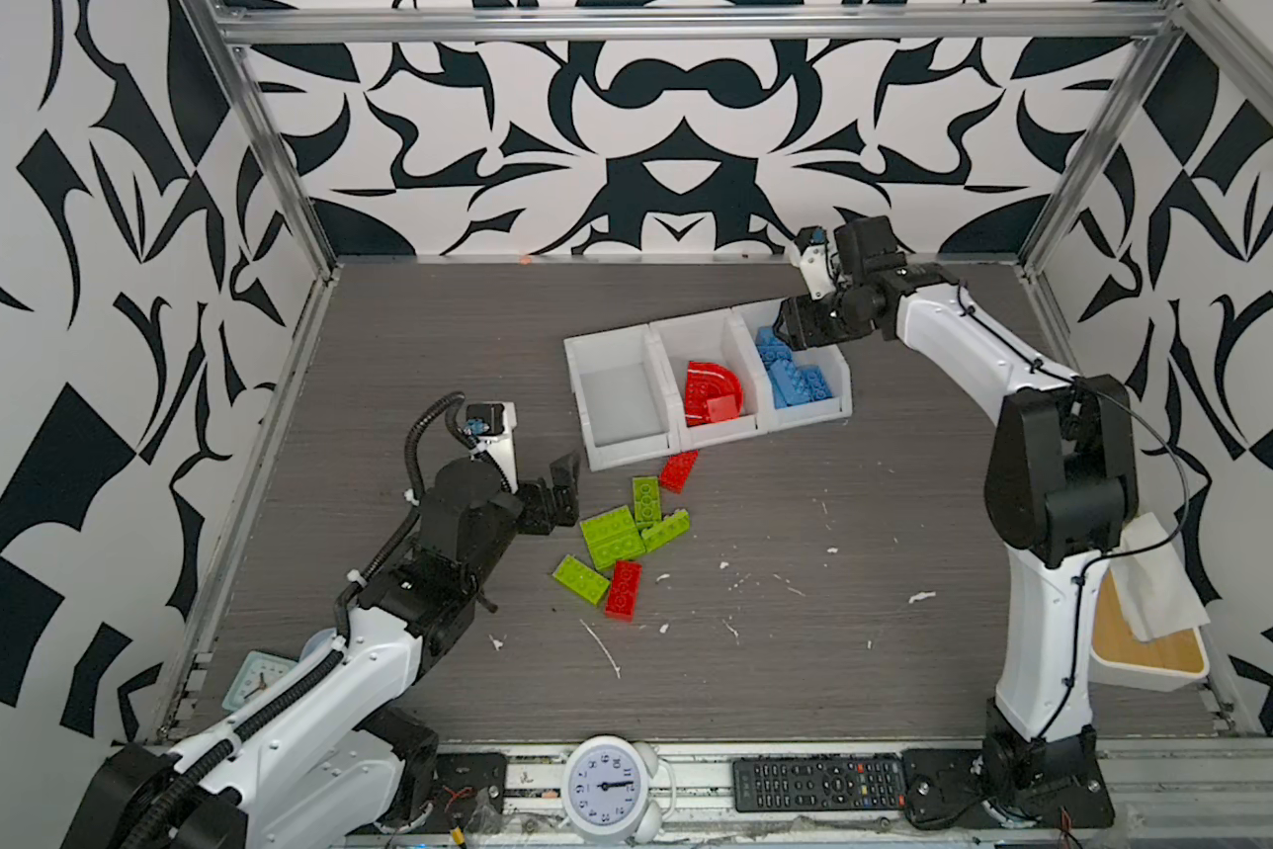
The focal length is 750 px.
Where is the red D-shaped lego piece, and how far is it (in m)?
(711, 392), 1.038 m
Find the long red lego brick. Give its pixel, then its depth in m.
(675, 474), 0.979 m
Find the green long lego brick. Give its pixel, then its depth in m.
(646, 489), 0.948 m
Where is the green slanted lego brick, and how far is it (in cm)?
(674, 528), 92.9 cm
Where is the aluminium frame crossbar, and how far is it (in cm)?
(210, 25), 93.7 cm
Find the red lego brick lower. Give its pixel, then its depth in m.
(625, 580), 0.882 m
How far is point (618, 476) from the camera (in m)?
0.97
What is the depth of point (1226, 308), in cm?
87.7
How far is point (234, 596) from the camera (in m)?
0.89
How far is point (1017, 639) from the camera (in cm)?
64.8
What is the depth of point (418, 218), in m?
1.22
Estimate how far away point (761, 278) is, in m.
1.26
